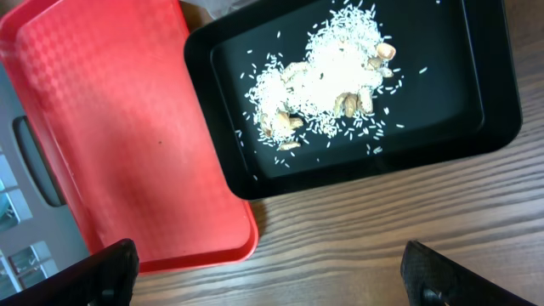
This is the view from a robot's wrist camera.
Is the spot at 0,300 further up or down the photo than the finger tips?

down

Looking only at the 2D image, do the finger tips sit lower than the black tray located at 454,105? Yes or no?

yes

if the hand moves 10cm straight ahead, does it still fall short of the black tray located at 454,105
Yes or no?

yes

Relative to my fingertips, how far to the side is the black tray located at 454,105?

right by 17cm

